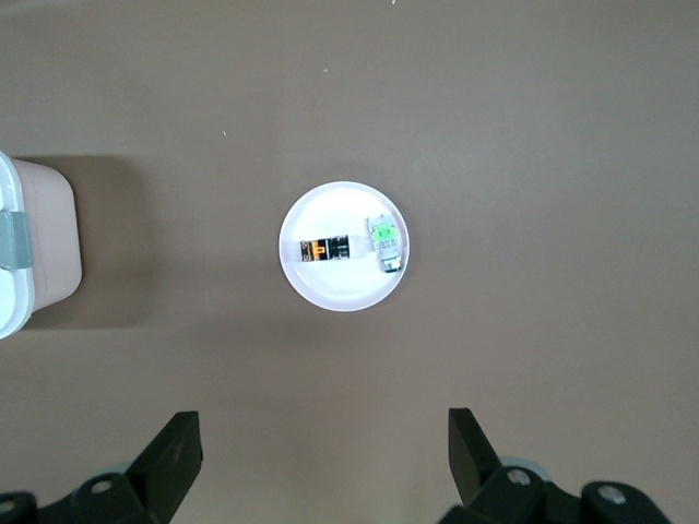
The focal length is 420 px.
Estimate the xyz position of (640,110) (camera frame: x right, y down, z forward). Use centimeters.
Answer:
(39.7, -21.0, 57.5)

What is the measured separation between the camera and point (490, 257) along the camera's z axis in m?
0.608

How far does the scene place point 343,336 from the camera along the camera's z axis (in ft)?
2.070

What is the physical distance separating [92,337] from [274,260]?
1.019 feet

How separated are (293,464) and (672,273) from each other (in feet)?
2.075

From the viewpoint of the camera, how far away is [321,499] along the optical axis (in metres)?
0.666

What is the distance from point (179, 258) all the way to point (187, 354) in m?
0.148

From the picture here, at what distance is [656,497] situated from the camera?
64.7 cm

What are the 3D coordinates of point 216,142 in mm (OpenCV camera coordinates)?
(-192, -173, 600)

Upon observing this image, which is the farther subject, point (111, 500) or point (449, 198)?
point (449, 198)

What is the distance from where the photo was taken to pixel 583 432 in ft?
2.092

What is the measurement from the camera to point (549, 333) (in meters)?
0.620

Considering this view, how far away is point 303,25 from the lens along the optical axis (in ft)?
1.887

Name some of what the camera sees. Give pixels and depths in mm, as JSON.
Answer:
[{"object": "pink plate", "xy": [328, 289], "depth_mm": 619}]

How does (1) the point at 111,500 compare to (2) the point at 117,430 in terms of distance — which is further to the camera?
(2) the point at 117,430

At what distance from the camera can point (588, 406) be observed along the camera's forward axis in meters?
0.632

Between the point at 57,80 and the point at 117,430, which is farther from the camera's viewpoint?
the point at 117,430

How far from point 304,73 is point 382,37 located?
11.8 centimetres
